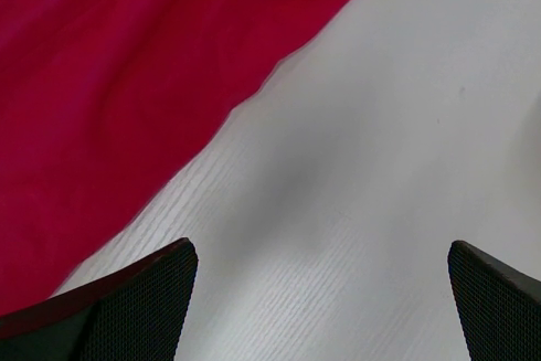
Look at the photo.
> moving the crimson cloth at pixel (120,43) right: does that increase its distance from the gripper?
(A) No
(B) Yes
(A) No
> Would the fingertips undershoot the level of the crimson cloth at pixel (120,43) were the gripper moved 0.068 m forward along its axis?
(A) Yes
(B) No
(A) Yes
